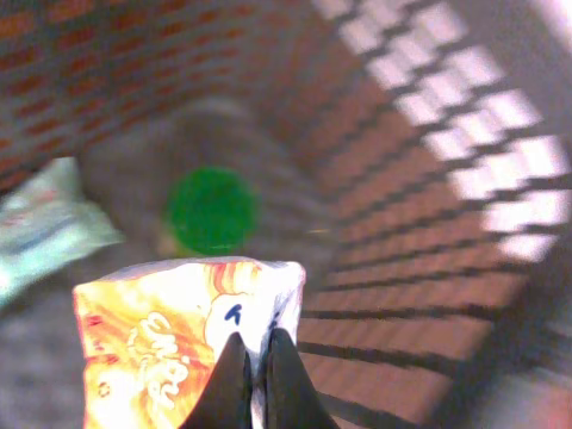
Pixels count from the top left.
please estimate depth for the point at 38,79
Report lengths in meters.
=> 0.236 meters
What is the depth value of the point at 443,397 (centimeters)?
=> 15.7 centimeters
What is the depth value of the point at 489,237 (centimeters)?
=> 25.6 centimeters
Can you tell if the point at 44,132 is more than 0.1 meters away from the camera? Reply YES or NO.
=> YES
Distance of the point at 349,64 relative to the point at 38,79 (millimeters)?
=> 226 millimeters
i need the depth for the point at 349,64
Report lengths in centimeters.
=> 31.6 centimeters
